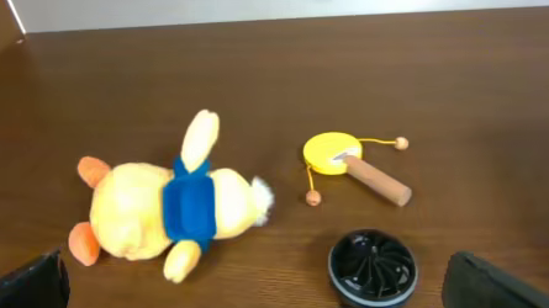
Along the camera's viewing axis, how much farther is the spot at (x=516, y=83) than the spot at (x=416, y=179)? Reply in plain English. Roughly 9.0 cm.
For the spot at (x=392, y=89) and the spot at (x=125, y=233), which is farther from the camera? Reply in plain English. It would be the spot at (x=392, y=89).
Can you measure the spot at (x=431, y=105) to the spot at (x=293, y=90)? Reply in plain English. approx 14.5 cm
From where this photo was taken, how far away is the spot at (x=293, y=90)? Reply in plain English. Its depth is about 44.9 cm.
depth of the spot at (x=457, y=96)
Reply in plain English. It's roughly 41.0 cm from the lens.
